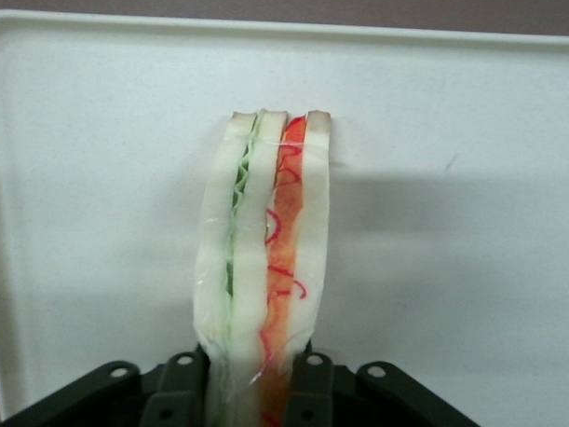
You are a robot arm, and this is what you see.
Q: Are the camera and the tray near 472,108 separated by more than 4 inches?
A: Yes.
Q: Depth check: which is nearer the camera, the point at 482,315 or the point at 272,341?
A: Of the point at 482,315 and the point at 272,341, the shallower in depth is the point at 272,341.
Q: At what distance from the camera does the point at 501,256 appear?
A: In this image, the depth of the point at 501,256 is roughly 7.6 inches.
